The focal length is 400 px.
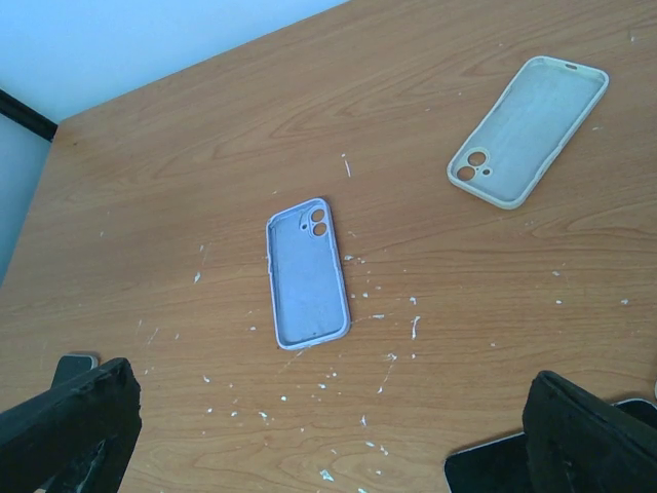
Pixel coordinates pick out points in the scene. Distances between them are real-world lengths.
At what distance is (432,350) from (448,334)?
0.02 metres

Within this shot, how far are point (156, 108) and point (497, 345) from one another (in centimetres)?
61.6

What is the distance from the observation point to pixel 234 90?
58.3 centimetres

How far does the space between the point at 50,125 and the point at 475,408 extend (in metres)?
0.94

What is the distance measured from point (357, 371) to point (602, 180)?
26.0 cm

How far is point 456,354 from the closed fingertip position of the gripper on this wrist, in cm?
25.8

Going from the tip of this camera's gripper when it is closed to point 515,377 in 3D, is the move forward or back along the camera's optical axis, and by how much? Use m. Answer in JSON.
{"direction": "forward", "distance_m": 0.206}

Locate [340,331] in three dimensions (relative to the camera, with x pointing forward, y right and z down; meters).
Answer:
(0.369, 0.011, 0.079)

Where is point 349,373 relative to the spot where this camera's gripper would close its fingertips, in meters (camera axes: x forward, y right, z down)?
(0.261, 0.018, 0.082)

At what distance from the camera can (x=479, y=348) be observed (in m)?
0.32

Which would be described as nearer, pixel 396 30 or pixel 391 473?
pixel 391 473

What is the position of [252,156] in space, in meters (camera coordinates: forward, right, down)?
(0.515, -0.098, -0.113)

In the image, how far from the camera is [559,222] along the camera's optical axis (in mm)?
329

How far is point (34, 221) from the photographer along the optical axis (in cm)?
68.5

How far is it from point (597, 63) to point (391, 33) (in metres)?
0.23

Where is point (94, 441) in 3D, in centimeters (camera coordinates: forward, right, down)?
(8.1, -4.7, 4.0)

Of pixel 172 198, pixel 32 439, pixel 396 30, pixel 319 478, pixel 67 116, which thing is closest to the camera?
pixel 32 439

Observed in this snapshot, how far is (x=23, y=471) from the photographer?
0.06m

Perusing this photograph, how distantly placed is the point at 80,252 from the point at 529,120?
2.010 feet

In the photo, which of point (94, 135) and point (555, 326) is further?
point (94, 135)

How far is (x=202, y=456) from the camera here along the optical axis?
1.266ft

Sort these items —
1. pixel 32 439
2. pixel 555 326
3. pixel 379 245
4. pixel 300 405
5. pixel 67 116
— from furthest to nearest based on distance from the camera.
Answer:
pixel 67 116
pixel 379 245
pixel 300 405
pixel 555 326
pixel 32 439

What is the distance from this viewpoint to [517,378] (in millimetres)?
301

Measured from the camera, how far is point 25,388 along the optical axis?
53.2 cm

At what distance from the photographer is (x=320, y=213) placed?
434mm

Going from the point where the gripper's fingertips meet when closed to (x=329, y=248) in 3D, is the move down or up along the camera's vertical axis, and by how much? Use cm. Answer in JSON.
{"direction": "up", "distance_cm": 2.9}
